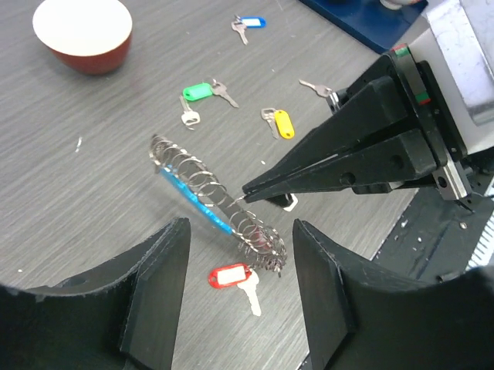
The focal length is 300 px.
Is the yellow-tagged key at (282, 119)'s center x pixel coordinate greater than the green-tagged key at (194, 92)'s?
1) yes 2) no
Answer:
1) yes
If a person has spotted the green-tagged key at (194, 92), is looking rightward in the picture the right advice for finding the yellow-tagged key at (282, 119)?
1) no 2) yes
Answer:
2) yes
